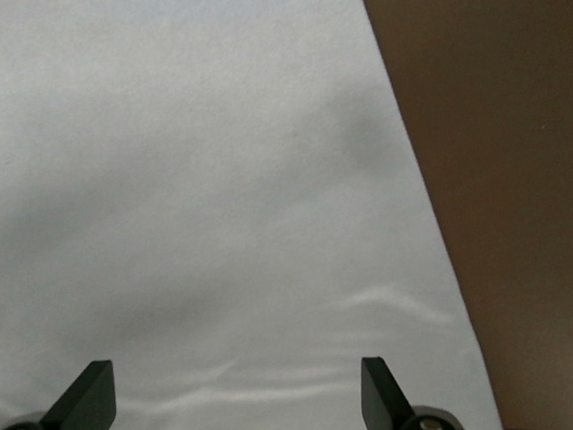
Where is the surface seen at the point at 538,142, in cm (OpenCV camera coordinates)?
(17.3, -5.0, 29.4)

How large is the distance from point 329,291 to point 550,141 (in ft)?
0.60

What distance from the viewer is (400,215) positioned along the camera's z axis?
0.29 meters

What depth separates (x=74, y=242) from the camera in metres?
0.25

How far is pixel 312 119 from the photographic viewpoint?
10.08 inches

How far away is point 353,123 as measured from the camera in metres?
0.26

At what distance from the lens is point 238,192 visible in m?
0.26

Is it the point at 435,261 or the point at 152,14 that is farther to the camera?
the point at 435,261

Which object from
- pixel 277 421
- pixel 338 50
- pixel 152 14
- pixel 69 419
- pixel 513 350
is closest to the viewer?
pixel 69 419

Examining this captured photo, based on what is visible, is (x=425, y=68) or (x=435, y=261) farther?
(x=435, y=261)

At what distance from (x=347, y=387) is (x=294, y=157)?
0.620 feet

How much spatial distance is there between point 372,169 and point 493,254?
0.399ft

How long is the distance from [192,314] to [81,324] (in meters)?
0.07

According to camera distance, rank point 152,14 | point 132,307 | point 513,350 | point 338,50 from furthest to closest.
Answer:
point 513,350 → point 132,307 → point 338,50 → point 152,14

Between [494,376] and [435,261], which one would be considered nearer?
[435,261]

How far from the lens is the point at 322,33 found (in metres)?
0.24

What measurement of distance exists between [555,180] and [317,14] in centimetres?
20.8

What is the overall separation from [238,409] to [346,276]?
13.3 cm

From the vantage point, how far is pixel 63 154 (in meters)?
0.23

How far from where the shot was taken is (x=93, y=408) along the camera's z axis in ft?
0.42

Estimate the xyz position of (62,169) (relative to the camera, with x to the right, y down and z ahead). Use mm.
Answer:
(-129, -26, 235)

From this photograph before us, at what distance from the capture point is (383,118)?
0.27 meters

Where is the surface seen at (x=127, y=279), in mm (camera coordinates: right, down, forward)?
(-102, 41, 265)
